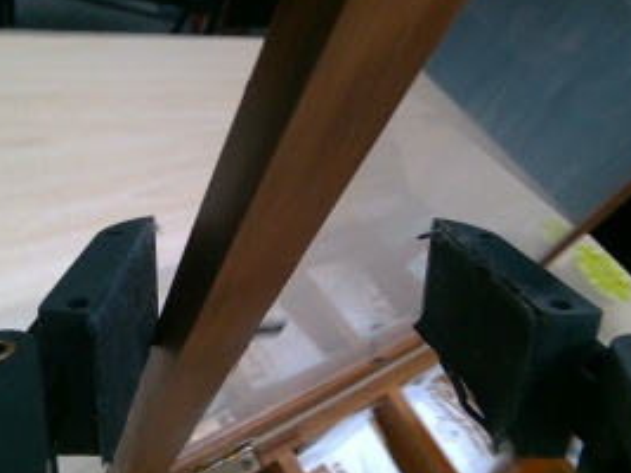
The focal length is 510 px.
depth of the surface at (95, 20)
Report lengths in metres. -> Roughly 1.304m
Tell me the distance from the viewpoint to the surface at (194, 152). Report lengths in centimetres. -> Roughly 34.8cm
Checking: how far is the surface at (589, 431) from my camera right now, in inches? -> Roughly 2.8in
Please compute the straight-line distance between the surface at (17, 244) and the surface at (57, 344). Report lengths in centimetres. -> Roughly 21.0cm
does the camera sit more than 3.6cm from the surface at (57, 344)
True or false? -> True
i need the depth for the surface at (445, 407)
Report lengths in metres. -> Roughly 0.254m
